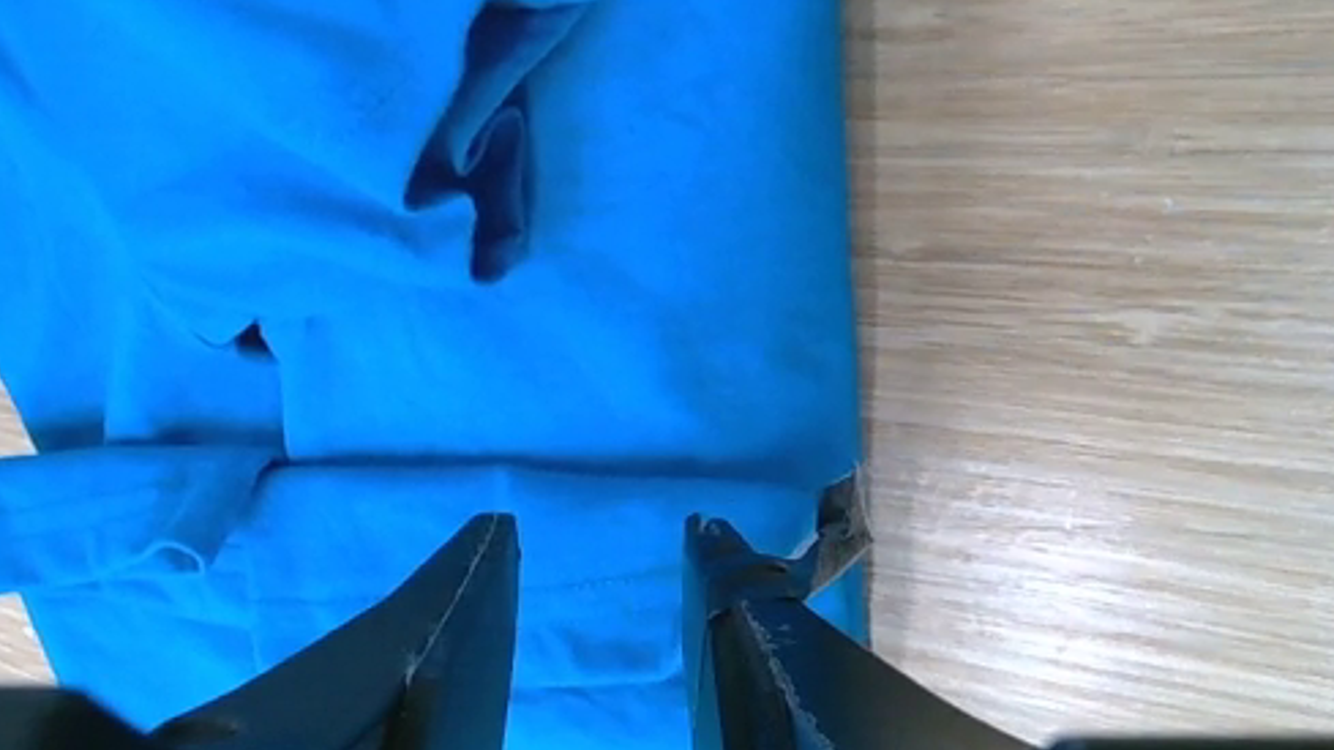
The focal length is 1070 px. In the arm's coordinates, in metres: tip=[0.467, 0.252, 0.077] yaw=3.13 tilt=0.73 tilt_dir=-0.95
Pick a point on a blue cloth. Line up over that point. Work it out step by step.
Blue cloth: pixel (388, 99)
Where the gripper would land: (728, 438)
Offset right in the picture ≈ -0.049 m
Offset up in the picture ≈ 0.057 m
Picture right, in the arm's axes = (cos(yaw), sin(yaw)) = (cos(3.13), sin(3.13)) = (-1.000, 0.012)
Picture up, in the arm's axes = (-sin(yaw), cos(yaw)) = (-0.012, -1.000)
Move = offset right * picture right + offset up * picture up = -0.049 * (-1.000, 0.012) + 0.057 * (-0.012, -1.000) = (0.048, -0.058) m
Target = tip + move = (0.467, 0.252) + (0.048, -0.058) = (0.515, 0.194) m
Distance to move = sqrt(0.048^2 + (-0.058)^2) = 0.075 m
Lined up already (within 0.02 m)? 0.075 >= 0.02, so no
